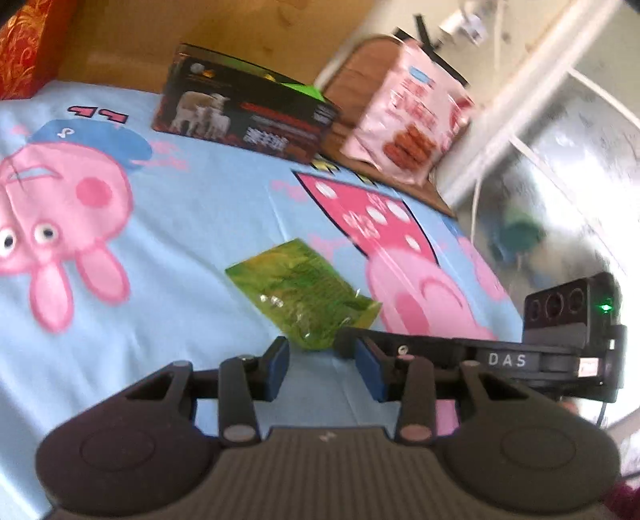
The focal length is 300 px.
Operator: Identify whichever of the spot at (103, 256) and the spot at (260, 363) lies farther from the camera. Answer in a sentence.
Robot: I'd go with the spot at (103, 256).
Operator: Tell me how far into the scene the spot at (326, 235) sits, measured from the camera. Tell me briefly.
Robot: About 26.0 centimeters from the camera.
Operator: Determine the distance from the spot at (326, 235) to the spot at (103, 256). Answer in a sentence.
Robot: It comes to 18.0 centimeters.
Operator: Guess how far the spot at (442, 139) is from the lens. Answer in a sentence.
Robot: It's 46.9 centimeters away.
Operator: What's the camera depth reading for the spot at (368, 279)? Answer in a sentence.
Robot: It's roughly 25.1 centimeters from the lens.
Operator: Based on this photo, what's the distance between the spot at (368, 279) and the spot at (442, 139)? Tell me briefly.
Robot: Approximately 37.3 centimeters.
